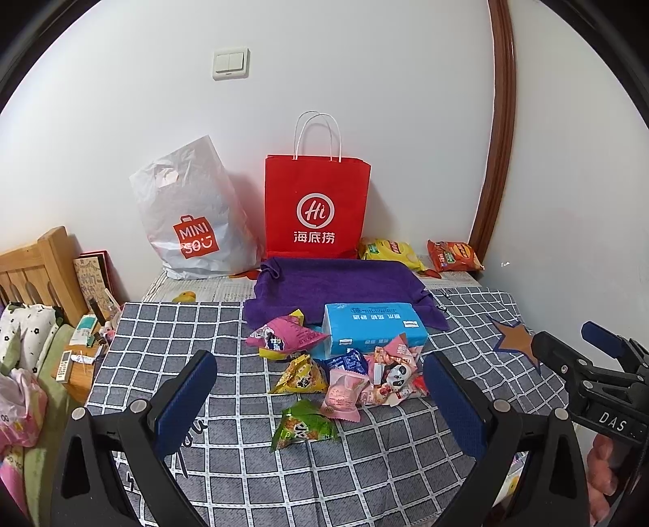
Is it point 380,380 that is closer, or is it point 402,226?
point 380,380

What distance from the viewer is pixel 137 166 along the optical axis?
1.606 ft

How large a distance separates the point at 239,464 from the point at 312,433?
0.096 meters

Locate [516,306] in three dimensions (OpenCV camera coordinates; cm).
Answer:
(57.6, 7.3, 56.2)

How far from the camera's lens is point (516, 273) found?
23.53 inches

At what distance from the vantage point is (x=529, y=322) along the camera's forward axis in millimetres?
534

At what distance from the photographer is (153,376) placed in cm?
29.3

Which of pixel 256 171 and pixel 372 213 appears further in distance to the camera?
pixel 372 213

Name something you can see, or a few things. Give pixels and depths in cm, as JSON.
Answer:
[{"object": "blue tissue pack", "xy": [374, 328], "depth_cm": 35.9}, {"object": "checked cloth", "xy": [366, 465], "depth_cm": 22.7}, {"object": "panda packet", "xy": [395, 375], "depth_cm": 27.7}, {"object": "red paper bag", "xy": [315, 207], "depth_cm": 54.2}, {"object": "white plastic bag", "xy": [191, 214], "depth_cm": 45.6}, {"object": "purple towel", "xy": [345, 283], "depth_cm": 56.9}]

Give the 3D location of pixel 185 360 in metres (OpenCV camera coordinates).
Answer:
(-0.210, 0.124, 0.334)

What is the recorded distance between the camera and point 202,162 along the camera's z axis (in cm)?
40.0

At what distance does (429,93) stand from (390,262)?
1.647 feet

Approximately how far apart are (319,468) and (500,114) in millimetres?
969

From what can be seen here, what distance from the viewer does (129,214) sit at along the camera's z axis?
0.557m

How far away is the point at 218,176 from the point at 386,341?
17.36 inches

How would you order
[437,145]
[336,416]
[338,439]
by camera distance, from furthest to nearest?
1. [437,145]
2. [336,416]
3. [338,439]

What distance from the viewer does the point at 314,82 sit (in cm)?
46.2

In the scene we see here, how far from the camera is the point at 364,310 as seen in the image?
1.284 ft
